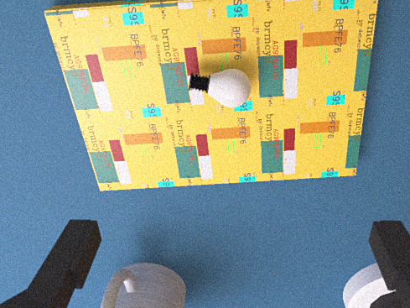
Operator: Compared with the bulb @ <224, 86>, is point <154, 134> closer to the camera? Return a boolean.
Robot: False
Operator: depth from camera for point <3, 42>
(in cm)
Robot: Maybe 25.7cm.
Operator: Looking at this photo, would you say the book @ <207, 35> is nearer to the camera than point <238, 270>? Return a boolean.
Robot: True
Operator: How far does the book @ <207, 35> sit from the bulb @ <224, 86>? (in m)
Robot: About 0.034m, straight-line.
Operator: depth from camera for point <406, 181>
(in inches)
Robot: Approximately 11.8in.
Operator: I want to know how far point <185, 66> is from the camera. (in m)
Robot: I'd say 0.244m.
